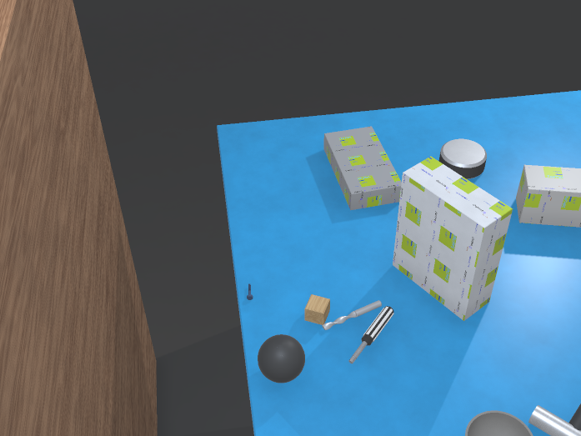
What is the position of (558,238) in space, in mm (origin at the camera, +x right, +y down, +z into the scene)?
(452, 35, 1252)

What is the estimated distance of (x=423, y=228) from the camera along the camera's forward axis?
43.36 inches

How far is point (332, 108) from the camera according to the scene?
2.853 metres

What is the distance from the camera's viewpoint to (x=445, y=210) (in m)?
1.042

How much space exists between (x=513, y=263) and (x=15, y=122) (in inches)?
31.17

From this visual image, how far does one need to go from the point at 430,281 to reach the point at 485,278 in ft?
0.302

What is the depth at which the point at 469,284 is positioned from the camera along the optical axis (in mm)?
1074

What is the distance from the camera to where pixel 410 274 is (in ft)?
3.886

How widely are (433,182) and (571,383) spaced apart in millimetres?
342

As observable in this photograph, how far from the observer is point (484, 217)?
3.306 ft

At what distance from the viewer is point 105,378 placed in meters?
1.210

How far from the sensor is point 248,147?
1.449 meters

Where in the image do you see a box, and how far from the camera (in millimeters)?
(558, 196), 1231 millimeters

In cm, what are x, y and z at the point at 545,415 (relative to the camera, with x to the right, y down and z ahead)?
(33.5, 26.0, 97.5)

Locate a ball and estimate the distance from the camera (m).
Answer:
(281, 358), 1.009 m

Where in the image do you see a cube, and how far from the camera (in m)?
(317, 309), 1.109 m

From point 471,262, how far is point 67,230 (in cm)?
56.6
